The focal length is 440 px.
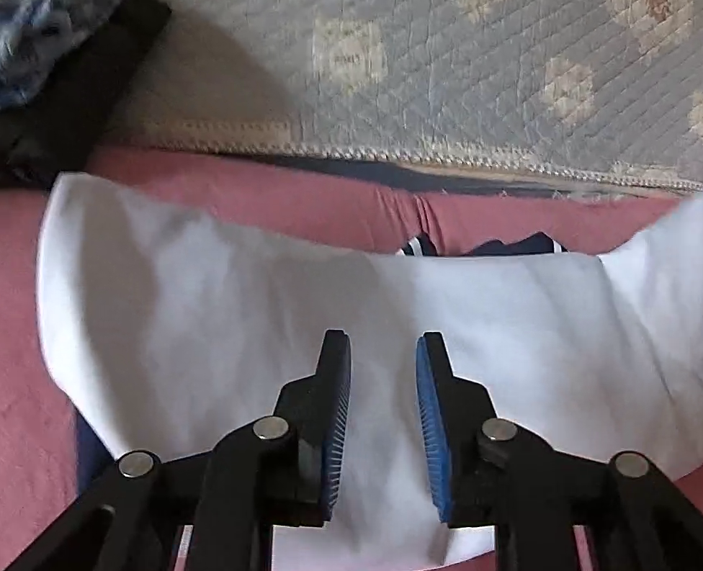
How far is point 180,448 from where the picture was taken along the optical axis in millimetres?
152

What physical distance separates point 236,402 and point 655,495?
0.506 feet

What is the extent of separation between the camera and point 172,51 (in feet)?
1.30

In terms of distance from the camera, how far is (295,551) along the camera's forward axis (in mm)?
169

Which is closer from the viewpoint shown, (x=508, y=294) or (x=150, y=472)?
(x=150, y=472)

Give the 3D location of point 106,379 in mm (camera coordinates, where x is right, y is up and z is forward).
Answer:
(-94, -39, 150)

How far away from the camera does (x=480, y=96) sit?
1.519ft

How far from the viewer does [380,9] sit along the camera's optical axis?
409mm

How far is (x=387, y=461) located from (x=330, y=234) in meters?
0.19

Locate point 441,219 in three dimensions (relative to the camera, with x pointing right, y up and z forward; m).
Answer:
(0.086, 0.062, 0.417)

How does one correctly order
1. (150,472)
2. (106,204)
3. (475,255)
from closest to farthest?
(150,472)
(106,204)
(475,255)

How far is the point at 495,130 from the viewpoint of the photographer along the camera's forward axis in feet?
1.55

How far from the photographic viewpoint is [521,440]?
8.8 centimetres

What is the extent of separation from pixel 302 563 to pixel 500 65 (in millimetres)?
515

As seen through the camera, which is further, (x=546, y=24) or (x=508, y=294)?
(x=546, y=24)

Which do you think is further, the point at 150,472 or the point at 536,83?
the point at 536,83

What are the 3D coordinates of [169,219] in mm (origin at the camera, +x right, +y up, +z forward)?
(-94, 31, 212)

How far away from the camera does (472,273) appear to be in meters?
0.33

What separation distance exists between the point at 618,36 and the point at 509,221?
0.33 m

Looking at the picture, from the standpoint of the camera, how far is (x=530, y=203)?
1.521 ft

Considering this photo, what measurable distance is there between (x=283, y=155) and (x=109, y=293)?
28.6 cm

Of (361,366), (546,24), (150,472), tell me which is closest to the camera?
(150,472)

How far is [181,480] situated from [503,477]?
64mm
